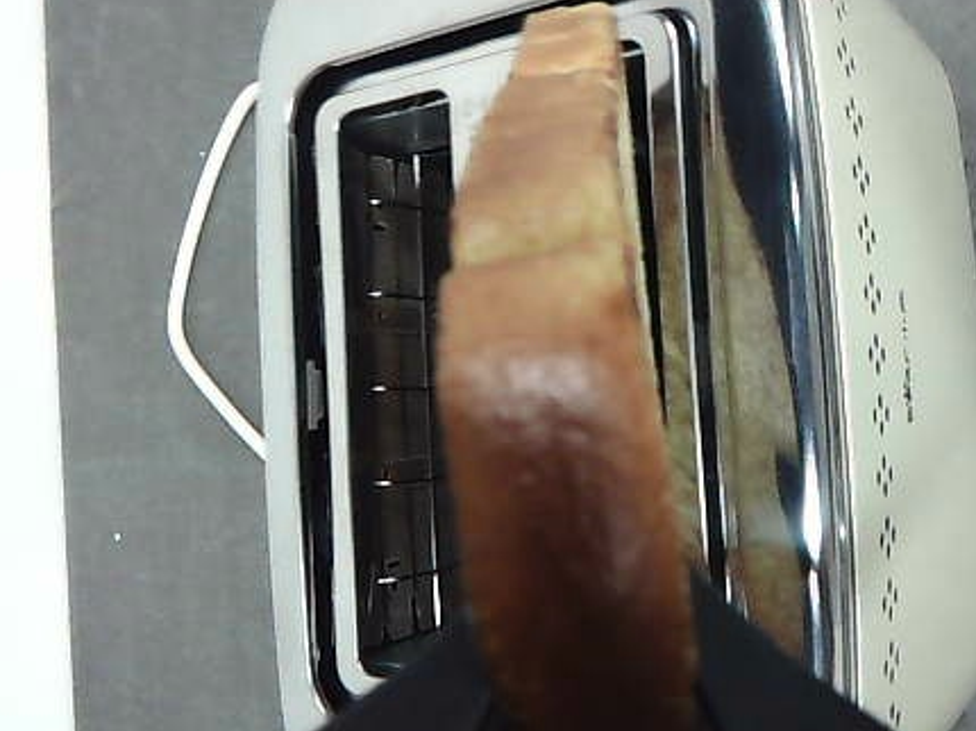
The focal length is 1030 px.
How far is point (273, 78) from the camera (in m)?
0.277
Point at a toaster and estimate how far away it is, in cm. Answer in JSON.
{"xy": [800, 169], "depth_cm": 20.1}
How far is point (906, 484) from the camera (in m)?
0.236
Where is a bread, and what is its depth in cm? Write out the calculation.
Pixel: (548, 384)
Edges: (450, 471), (664, 443)
Apparent size = √((664 - 450)² + (471 - 443)²) = 216 px
Actual size ≈ 1.7 cm
Distance = focal length × actual size / apparent size = 1030 × 1.7 / 216 = 8.1 cm
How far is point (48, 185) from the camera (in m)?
0.632
